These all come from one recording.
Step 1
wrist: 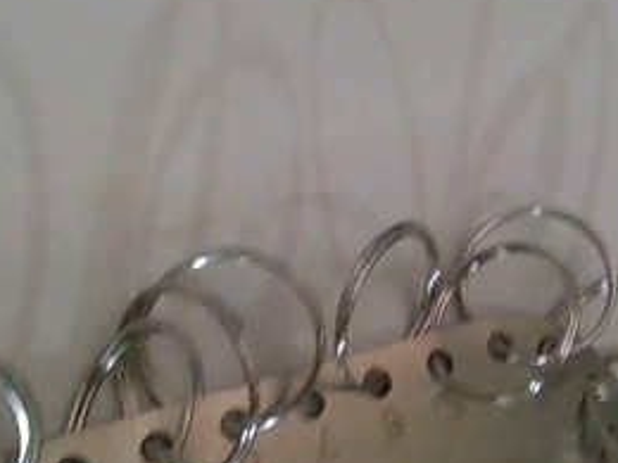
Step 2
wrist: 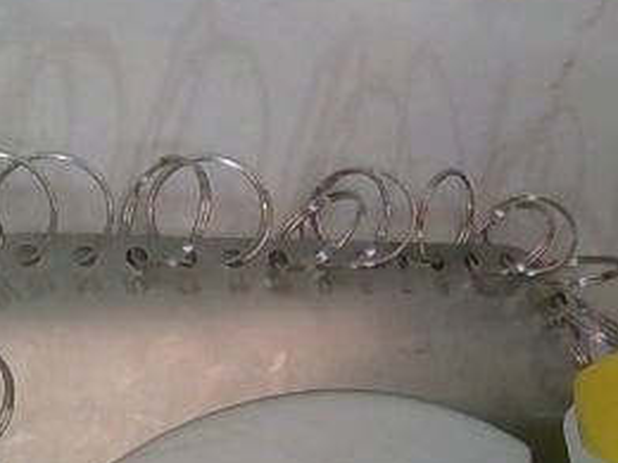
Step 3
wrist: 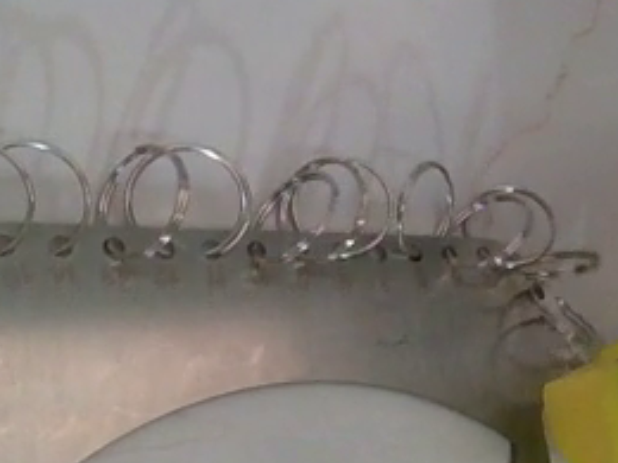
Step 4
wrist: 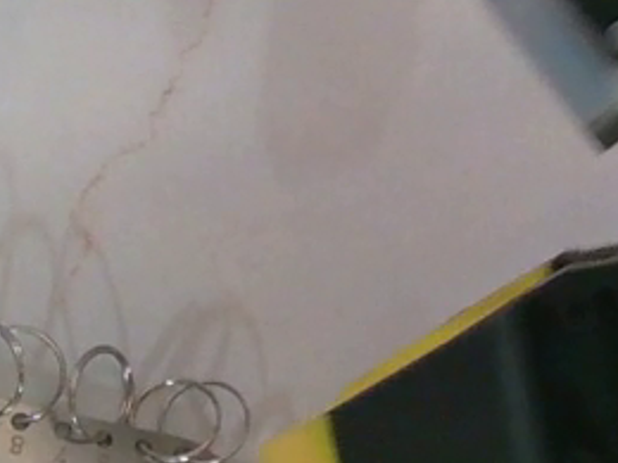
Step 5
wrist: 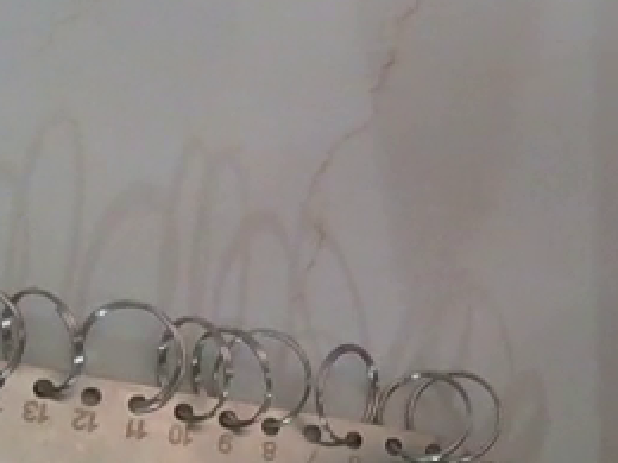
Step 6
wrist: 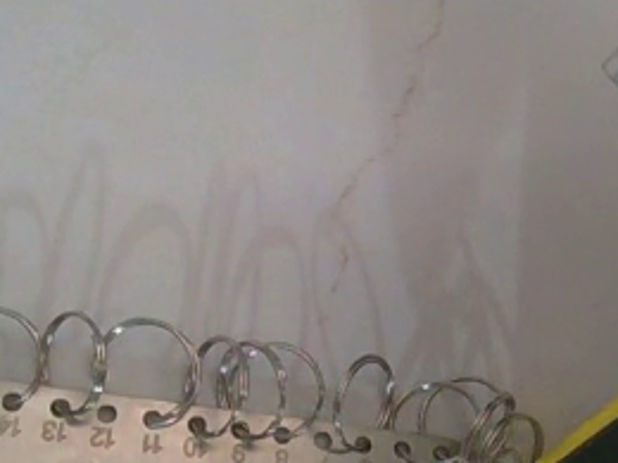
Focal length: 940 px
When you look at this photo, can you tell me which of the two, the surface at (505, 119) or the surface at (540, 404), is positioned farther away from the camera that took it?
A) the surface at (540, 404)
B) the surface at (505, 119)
B
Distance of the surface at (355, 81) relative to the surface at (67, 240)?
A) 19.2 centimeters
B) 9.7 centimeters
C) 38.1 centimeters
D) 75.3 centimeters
B
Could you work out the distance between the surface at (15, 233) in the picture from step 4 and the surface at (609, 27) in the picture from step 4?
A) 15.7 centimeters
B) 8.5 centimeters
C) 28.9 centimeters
A
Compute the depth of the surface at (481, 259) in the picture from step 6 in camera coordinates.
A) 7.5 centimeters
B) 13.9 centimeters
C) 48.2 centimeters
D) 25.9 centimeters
D
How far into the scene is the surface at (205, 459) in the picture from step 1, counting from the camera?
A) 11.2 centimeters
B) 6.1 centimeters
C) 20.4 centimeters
A
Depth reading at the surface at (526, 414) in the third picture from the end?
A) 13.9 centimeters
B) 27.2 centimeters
A
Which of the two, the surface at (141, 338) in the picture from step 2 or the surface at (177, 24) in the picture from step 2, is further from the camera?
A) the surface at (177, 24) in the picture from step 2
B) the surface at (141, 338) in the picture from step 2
A
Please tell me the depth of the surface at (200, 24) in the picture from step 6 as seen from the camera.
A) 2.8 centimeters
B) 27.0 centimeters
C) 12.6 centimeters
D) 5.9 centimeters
B
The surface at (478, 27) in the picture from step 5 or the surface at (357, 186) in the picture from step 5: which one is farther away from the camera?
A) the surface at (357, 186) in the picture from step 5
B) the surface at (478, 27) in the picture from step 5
B
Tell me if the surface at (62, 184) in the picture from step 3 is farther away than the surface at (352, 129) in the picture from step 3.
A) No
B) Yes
A
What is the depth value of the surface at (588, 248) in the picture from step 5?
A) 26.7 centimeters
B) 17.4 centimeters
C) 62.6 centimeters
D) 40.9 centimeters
A
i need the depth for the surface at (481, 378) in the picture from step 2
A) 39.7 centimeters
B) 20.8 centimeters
B
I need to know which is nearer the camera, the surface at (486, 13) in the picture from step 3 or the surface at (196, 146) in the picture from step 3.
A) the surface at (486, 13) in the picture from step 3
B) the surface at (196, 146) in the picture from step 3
B
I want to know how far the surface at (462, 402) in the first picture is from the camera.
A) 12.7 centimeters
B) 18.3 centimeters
A
